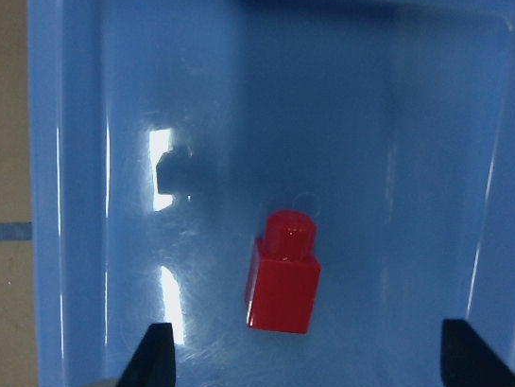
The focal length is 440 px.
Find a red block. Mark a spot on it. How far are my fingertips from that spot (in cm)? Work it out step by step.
Where the fingertips would meet: pixel (304, 330), depth ≈ 16.0 cm
Red block: pixel (285, 270), depth ≈ 21.8 cm
Forward = object depth − fingertip depth = 21.8 − 16.0 = 5.8 cm
Right of the fingertips ≈ -0.5 cm
Down from the fingertips ≈ -0.9 cm
Straight-line distance = √(forward² + right² + down²) = √(5.8² + (-0.5)² + (-0.9)²) = 5.9 cm
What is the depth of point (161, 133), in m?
0.22
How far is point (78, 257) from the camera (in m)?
0.21
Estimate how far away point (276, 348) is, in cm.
25.5
